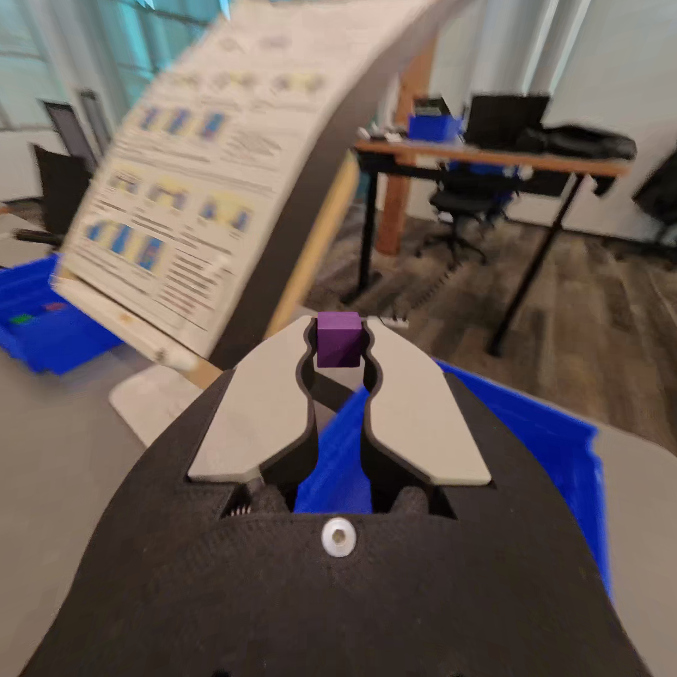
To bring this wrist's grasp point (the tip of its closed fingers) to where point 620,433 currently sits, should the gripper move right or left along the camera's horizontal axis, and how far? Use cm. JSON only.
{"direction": "right", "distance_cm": 38.0}

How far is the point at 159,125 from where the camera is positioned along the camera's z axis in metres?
0.318

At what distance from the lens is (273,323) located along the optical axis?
0.698 ft

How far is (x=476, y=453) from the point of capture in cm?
6.9

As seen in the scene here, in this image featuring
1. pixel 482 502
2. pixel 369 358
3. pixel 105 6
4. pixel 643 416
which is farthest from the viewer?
pixel 105 6

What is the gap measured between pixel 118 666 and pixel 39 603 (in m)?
0.350

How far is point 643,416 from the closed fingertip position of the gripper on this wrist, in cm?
198.4

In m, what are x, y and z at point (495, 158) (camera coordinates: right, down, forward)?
(0.630, -0.721, 1.140)

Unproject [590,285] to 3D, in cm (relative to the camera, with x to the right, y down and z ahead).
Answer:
(218.7, -46.4, 247.0)

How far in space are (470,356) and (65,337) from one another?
5.721 feet

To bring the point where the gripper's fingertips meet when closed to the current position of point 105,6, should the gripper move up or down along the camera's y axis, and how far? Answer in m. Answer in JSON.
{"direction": "up", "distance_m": 4.188}

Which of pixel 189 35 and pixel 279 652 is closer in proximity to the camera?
pixel 279 652

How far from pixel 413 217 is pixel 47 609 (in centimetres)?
421.5

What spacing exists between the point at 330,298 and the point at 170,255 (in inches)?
75.12

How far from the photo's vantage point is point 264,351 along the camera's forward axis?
0.103 m

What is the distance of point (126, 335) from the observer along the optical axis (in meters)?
0.239

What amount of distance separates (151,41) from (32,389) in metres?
6.174

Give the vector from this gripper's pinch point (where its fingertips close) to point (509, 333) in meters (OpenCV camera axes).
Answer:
(1.134, -0.026, 1.742)

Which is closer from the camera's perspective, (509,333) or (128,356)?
(128,356)

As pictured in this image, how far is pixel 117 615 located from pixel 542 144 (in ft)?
5.267

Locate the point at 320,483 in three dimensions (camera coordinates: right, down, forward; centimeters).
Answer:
(-1.7, 13.9, 27.3)

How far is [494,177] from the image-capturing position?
122.1 centimetres

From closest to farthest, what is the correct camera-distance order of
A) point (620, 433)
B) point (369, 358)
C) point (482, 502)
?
1. point (482, 502)
2. point (369, 358)
3. point (620, 433)

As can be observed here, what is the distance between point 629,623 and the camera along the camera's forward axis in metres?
0.240

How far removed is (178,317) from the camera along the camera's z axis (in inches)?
9.88

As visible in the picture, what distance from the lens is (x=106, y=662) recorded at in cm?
3.8

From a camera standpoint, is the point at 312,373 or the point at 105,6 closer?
the point at 312,373
